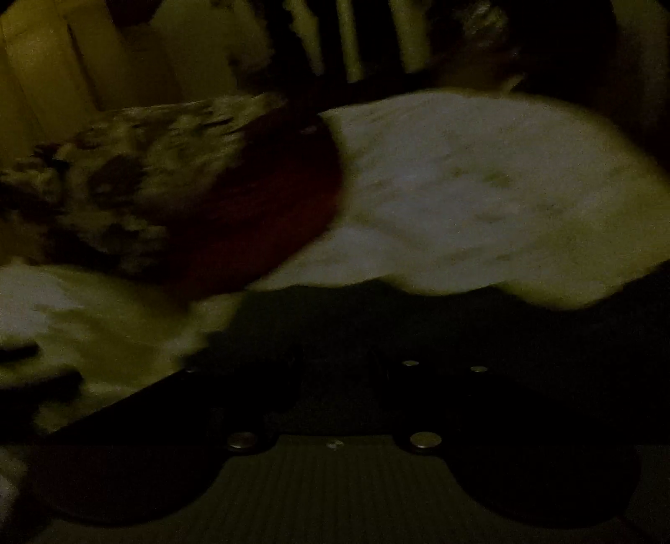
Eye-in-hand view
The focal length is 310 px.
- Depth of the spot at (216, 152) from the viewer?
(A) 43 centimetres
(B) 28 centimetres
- A
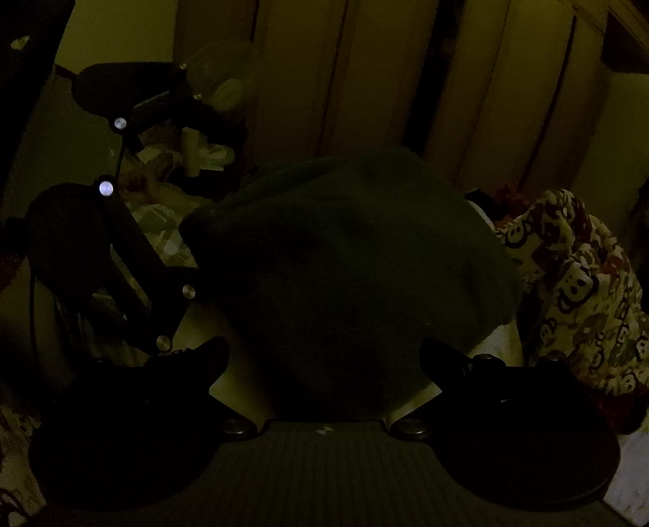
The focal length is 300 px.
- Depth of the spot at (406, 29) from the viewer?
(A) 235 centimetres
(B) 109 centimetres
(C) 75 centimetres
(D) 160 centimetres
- B
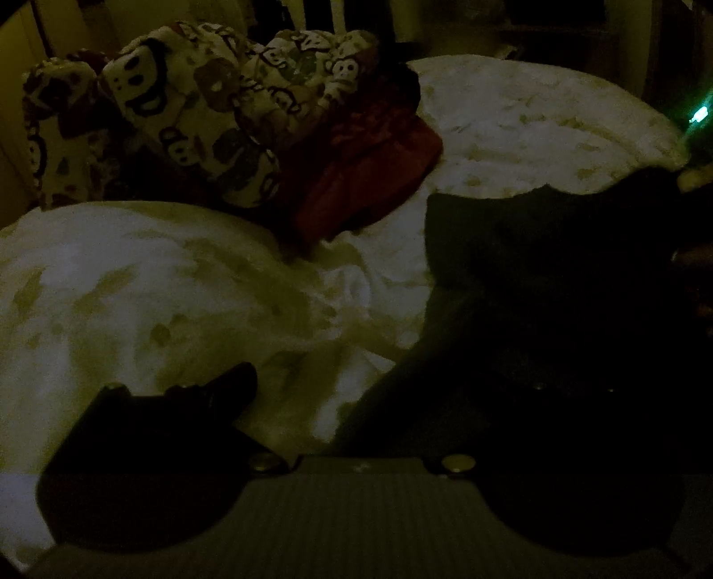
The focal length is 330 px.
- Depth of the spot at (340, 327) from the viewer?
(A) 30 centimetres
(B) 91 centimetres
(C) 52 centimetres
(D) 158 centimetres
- A
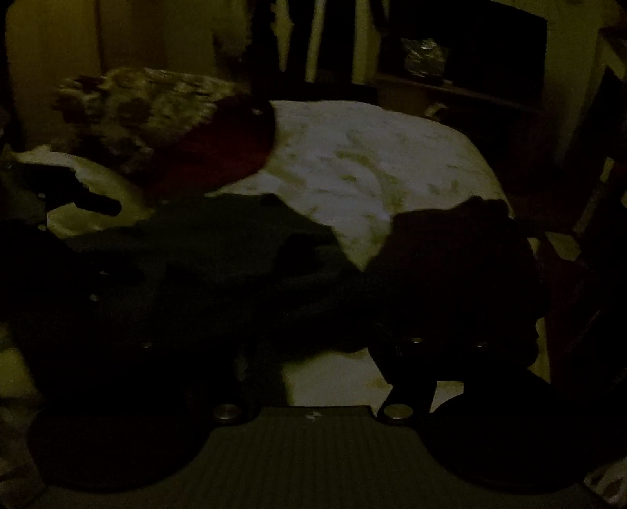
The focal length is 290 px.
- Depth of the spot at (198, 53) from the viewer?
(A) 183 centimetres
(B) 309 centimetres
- A
